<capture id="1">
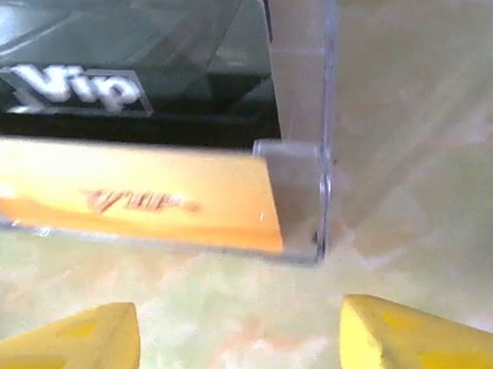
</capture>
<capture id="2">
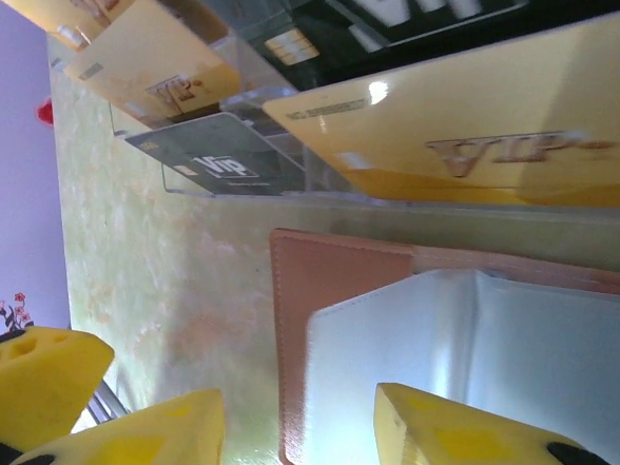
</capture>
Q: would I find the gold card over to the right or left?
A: left
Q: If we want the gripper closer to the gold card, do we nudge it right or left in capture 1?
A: left
